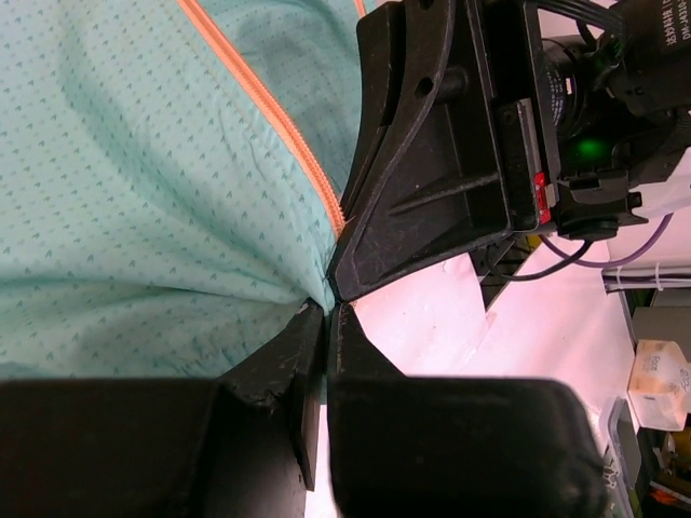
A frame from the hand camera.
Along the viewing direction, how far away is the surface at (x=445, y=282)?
The surface at (x=445, y=282) sits 419 mm from the camera.
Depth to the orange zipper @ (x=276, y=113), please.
From the viewpoint of this photo, the orange zipper @ (x=276, y=113) is 142 mm away.
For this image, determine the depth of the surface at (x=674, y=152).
The distance from the camera to the surface at (x=674, y=152) is 242 mm.
